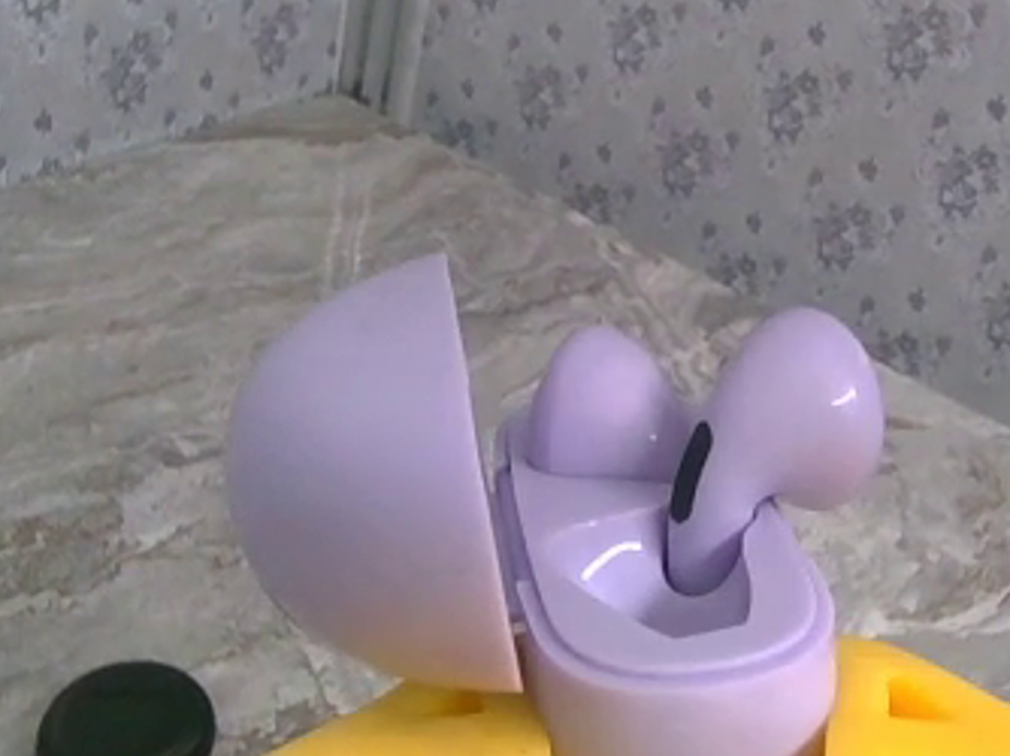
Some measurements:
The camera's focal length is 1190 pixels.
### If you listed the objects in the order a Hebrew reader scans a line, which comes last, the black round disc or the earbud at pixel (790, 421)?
The black round disc

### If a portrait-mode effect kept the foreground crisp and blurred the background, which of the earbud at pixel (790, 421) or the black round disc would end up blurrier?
The black round disc

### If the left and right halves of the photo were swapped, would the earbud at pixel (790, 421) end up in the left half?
Yes

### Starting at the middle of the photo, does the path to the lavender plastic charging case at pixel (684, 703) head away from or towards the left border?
Away from

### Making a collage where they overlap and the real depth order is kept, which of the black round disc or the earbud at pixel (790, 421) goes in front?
The earbud

